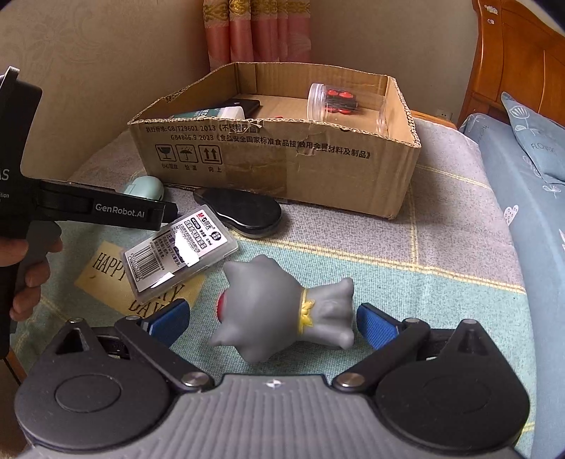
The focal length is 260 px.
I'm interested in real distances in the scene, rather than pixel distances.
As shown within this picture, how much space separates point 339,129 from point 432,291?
0.137 meters

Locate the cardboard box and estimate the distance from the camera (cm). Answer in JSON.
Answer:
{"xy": [283, 166], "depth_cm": 20.2}

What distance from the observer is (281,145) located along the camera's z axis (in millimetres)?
187

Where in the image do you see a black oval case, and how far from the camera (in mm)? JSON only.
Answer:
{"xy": [239, 212], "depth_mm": 214}

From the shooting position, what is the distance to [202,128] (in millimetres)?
192

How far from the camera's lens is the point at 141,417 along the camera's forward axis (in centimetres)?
3.9

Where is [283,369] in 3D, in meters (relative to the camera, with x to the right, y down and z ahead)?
(0.006, 0.076, 0.145)

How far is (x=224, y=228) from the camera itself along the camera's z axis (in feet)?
0.671

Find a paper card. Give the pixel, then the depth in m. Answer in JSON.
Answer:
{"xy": [105, 272], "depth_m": 0.195}

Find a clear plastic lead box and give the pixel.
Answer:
[183,251]

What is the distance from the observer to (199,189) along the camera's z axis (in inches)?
9.29

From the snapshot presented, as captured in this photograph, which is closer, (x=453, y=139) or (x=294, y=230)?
(x=294, y=230)

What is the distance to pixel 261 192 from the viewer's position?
23.0 centimetres

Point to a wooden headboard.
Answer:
(512, 52)

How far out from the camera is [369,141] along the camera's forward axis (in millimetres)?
163

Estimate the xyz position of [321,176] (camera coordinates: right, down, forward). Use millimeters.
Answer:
(38, -52, 200)

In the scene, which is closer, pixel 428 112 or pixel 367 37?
pixel 367 37

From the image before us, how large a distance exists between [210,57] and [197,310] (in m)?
0.597

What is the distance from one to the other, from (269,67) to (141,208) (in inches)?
12.98

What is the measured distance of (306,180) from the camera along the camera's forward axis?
207 mm

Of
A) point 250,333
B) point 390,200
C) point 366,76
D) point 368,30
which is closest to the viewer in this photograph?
point 250,333

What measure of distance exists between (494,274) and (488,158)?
76.5 centimetres
